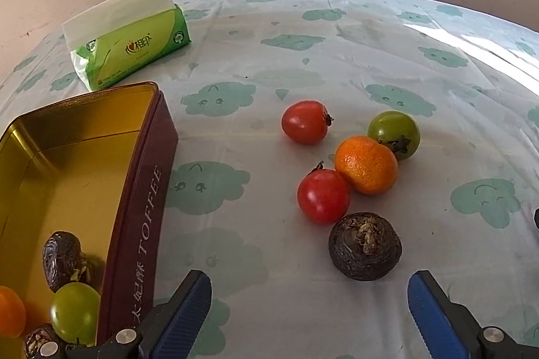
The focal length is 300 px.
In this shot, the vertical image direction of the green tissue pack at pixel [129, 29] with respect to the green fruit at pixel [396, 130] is up.
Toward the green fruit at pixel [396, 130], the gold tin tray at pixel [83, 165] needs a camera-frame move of 9.7 in to the right, 0.7 in up and 0.3 in back.
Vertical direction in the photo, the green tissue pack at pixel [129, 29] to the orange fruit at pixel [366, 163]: down.
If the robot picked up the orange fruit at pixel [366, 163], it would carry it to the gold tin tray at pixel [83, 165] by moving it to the left in the frame.
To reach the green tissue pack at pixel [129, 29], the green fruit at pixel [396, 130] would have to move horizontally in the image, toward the left.
